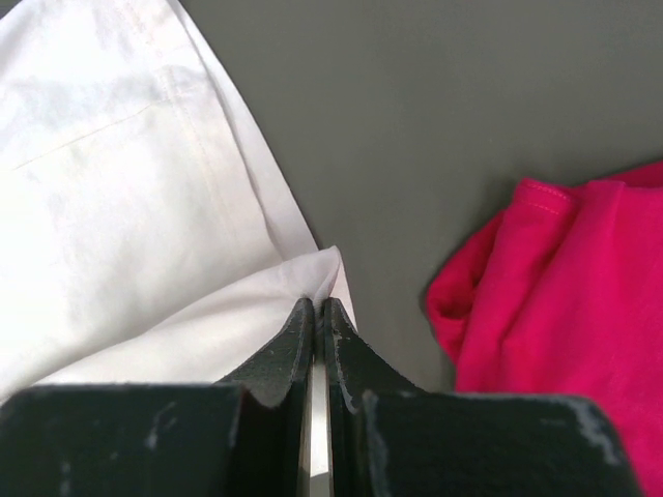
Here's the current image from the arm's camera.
Depth ordering question: pixel 593,290 in front of pixel 371,371 relative to the camera? (Y/N) -> N
the depth at pixel 169,377? (Unit: centimetres) Just the number. -> 22.0
How far back from the lens is pixel 569,138? (Unit: centimetres) Just the number. -> 21.7
How far apart, point to point, are pixel 371,371 and pixel 569,138? (Unit: centimetres) Just the number. -> 19.9
How far away from the viewer does pixel 227,345 sit? (Unit: centimetres) Just the number. -> 21.6
What's the camera depth reading for pixel 520,163? (Unit: centimetres) Just the number. -> 22.0
